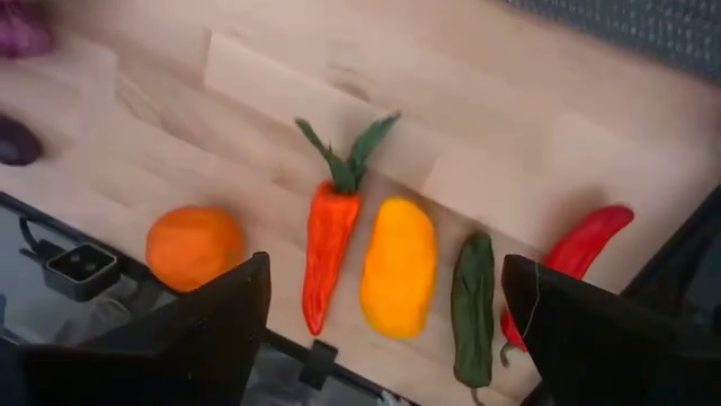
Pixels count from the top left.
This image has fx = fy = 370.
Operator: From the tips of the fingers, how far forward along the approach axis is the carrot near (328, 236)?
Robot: roughly 14.9 centimetres
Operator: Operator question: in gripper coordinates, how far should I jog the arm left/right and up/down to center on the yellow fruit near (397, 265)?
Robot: 1.5 centimetres to the right, then 6.9 centimetres down
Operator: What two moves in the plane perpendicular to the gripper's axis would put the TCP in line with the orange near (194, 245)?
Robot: 13.4 centimetres to the left, then 6.8 centimetres down
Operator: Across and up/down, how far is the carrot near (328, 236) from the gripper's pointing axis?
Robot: 3.3 centimetres to the left, then 6.0 centimetres down
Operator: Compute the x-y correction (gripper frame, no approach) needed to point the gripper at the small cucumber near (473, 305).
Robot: 7.5 centimetres to the right, then 11.0 centimetres down
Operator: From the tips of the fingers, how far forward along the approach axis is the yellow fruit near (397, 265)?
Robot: roughly 12.2 centimetres
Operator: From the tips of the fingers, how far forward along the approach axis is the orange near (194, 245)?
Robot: roughly 14.9 centimetres
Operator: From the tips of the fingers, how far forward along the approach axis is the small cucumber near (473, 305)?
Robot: roughly 13.4 centimetres
